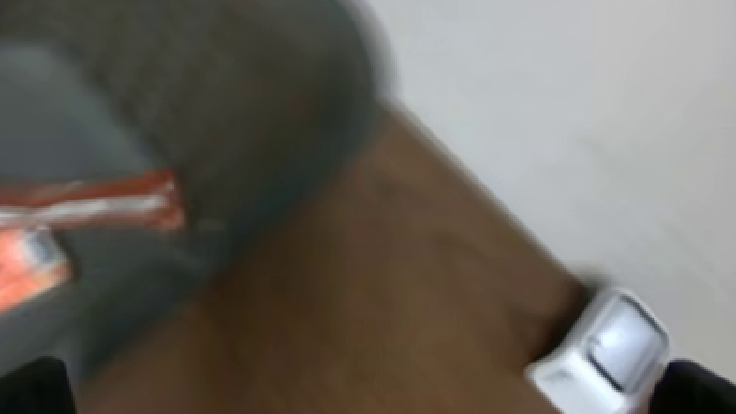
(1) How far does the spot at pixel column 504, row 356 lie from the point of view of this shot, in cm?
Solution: The camera is 63.9 cm from the spot at pixel column 504, row 356.
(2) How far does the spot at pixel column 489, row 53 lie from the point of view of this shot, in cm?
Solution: The camera is 60.6 cm from the spot at pixel column 489, row 53.
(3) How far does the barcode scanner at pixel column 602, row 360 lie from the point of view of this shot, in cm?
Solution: The camera is 61.2 cm from the barcode scanner at pixel column 602, row 360.
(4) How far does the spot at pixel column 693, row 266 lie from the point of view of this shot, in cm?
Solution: The camera is 63.7 cm from the spot at pixel column 693, row 266.
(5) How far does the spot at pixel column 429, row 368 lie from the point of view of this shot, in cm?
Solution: The camera is 59.2 cm from the spot at pixel column 429, row 368.
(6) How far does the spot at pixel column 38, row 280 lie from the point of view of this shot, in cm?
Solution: The camera is 40.3 cm from the spot at pixel column 38, row 280.
